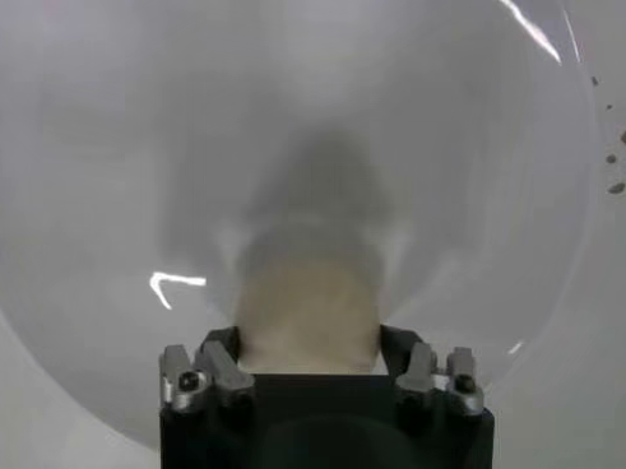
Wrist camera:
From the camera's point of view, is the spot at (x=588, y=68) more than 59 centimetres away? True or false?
false
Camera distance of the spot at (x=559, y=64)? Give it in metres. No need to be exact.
~0.22 metres
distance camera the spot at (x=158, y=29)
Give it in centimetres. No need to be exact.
~21 centimetres
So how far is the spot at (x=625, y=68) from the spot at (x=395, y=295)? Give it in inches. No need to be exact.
~7 inches
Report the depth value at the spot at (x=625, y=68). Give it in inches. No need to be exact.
~10 inches
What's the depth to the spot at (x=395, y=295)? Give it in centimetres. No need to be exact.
~24 centimetres
